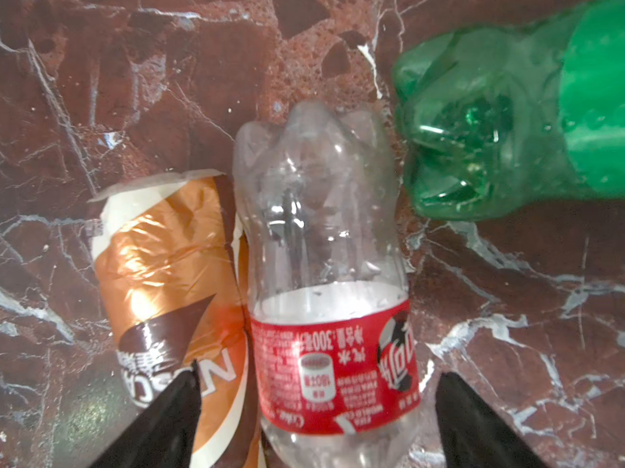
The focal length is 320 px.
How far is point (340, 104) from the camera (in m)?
0.16
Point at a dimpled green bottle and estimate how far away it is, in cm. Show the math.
Location: (622, 99)
Edges: (580, 6), (614, 197)
Apparent span = sqrt((614 - 580)^2 + (197 - 6)^2) = 194 px
Real span ≈ 5.2 cm
Depth = focal length * real span / apparent span = 320 * 5.2 / 194 = 8.6 cm
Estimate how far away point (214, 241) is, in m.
0.12
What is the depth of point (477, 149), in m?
0.09
